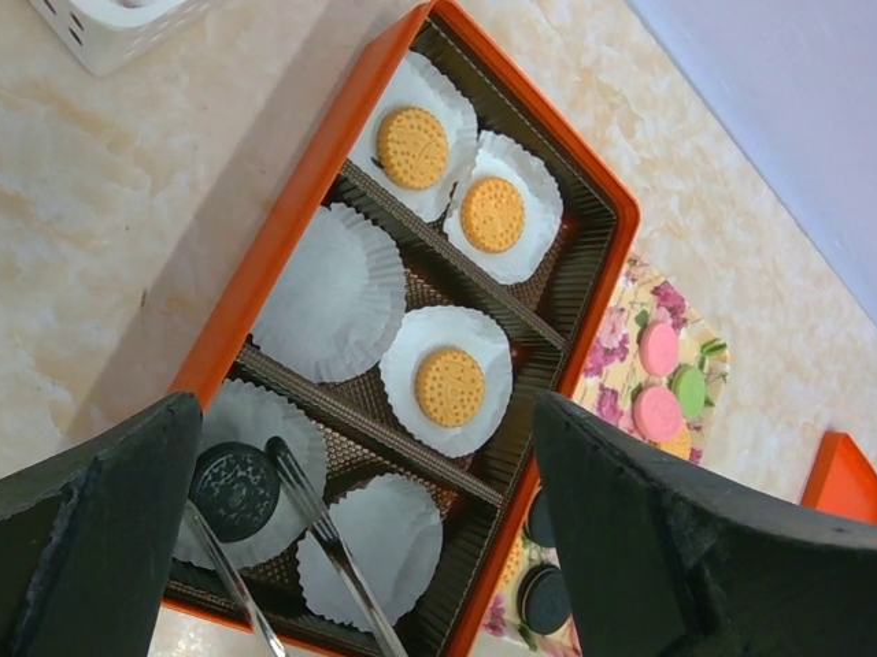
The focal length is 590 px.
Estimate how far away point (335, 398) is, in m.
0.29
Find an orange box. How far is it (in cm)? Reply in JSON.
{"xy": [281, 221], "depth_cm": 28.9}
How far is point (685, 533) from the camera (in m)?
0.08
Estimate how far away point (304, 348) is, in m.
0.32
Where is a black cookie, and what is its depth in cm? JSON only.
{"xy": [233, 490], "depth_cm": 27.6}
